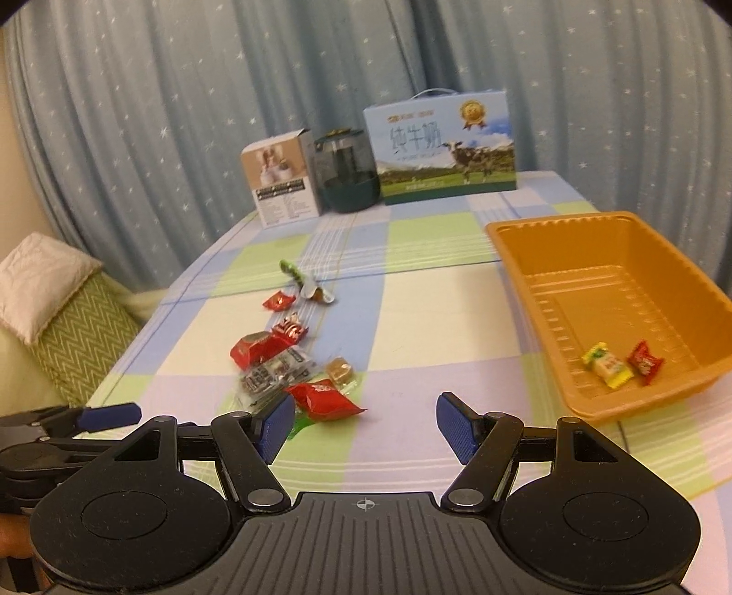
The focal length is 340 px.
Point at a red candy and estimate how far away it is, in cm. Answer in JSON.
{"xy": [327, 398], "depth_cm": 27.7}
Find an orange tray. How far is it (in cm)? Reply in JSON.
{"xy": [540, 247], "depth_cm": 36.7}
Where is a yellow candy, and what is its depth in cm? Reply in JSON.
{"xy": [606, 365], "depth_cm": 24.0}
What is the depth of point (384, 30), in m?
0.559
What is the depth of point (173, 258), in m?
1.142
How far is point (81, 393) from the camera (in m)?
0.811
